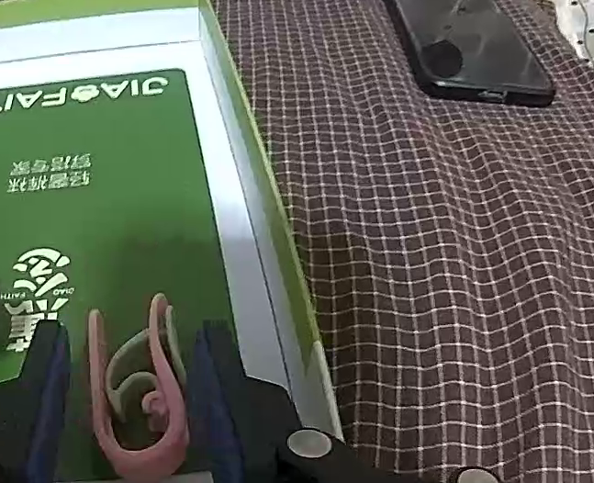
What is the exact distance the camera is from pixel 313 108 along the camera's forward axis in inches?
9.57

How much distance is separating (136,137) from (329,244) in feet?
0.29

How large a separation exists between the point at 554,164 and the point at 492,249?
0.211ft

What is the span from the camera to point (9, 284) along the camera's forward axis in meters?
0.16

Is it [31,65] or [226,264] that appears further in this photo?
[31,65]

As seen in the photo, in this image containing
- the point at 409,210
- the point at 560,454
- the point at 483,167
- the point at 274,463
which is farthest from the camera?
the point at 483,167

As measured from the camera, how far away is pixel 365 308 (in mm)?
174

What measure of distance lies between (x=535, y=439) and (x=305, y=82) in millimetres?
184

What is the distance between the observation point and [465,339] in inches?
6.63

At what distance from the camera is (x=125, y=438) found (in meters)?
0.13

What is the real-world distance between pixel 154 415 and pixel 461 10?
0.936 feet

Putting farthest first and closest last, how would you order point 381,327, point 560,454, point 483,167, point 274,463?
point 483,167
point 381,327
point 560,454
point 274,463

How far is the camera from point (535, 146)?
23.9 cm

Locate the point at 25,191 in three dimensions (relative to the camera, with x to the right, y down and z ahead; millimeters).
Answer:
(-100, -18, 190)

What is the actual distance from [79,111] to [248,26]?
114 millimetres

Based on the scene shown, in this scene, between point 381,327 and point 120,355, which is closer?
point 120,355

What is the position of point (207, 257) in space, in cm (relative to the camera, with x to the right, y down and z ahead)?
(-2.9, 0.5, 17.8)

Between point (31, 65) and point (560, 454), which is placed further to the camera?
point (31, 65)

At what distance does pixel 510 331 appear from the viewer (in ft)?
0.56

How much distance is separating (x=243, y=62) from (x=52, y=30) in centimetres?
9.6

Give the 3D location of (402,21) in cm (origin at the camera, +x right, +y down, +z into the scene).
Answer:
(6.4, -11.7, 29.3)

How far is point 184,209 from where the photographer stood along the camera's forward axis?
0.19 m

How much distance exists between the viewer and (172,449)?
0.391ft
